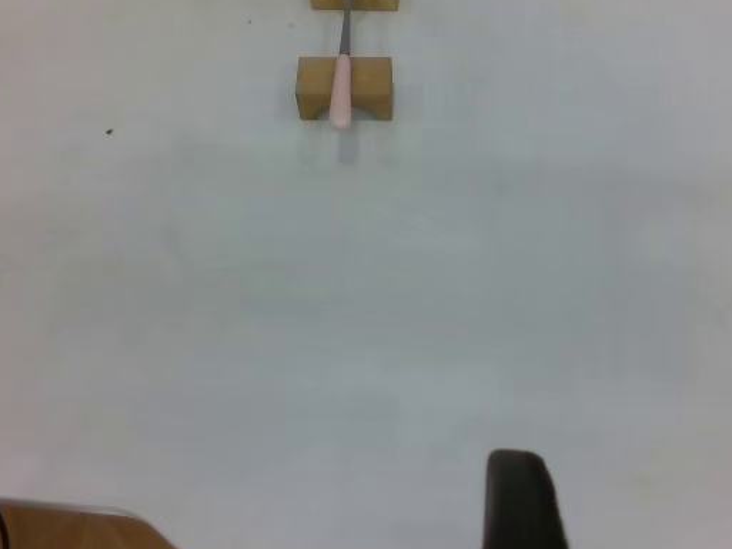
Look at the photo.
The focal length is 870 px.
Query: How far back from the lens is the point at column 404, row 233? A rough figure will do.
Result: around 54 centimetres
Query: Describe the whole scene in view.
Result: A pale, mostly empty surface fills the view, with a thin utensil with a pink handle resting on wooden blocks near the top. A dark, blurry shape sticks up from the bottom edge, and part of a brown object shows in the lower left corner.
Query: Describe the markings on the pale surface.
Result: Faint smudges and a few small dark specks
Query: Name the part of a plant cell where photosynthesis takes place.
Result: The chloroplast
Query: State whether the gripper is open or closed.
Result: Can't tell from this view
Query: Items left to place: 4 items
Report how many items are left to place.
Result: There are 4 items left to place.
